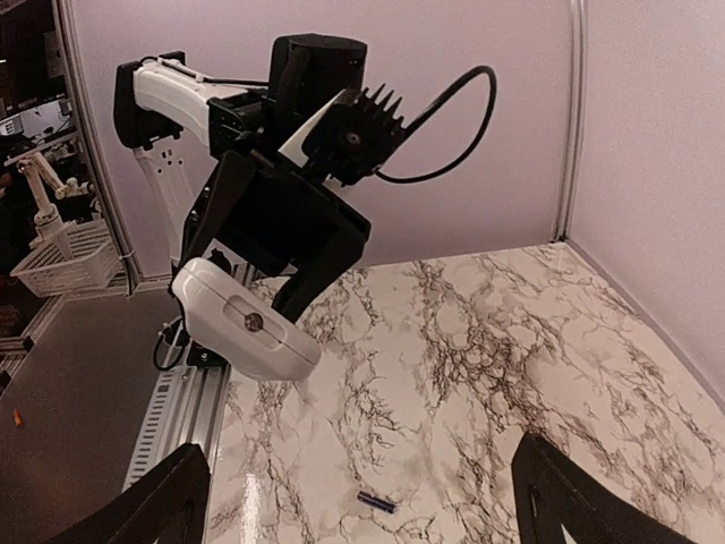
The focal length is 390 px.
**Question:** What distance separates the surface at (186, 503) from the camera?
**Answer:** 79 millimeters.

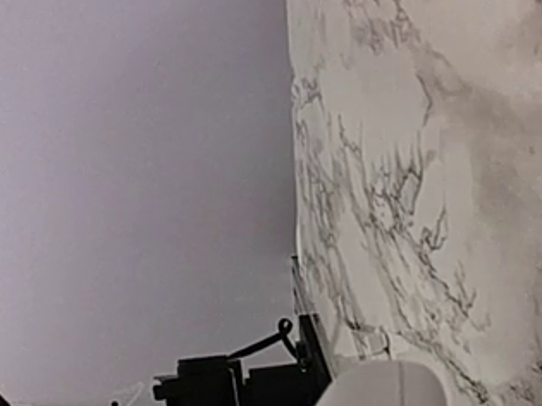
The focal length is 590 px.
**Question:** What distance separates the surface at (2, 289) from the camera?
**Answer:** 689 millimeters.

